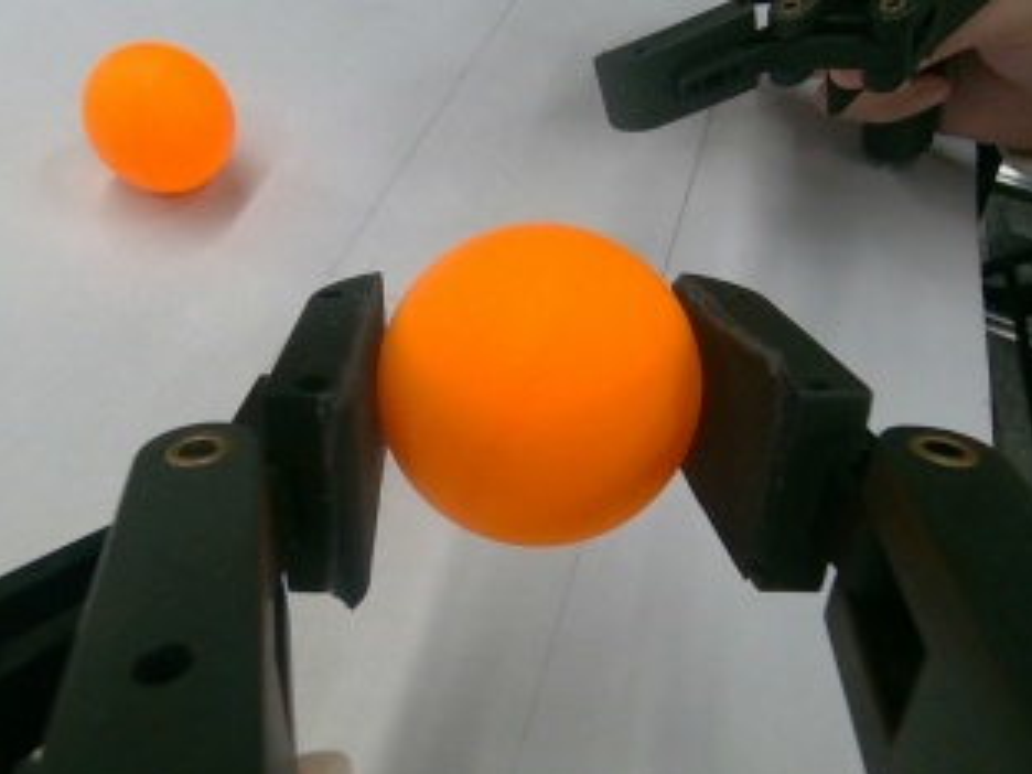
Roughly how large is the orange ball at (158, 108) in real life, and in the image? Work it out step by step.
Actual size ≈ 3.9 cm
Edges: (158, 44), (158, 193)
Size in pixels = 193 - 44 = 149 px
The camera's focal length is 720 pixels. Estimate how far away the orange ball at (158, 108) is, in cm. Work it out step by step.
Depth = focal length · actual size / size in pixels = 720 · 3.9 / 149 = 18.8 cm
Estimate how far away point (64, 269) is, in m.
0.196
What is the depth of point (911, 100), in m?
0.237
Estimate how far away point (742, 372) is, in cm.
8.4
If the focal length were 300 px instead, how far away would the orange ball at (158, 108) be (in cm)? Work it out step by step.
Depth = focal length · actual size / size in pixels = 300 · 3.9 / 149 = 7.9 cm
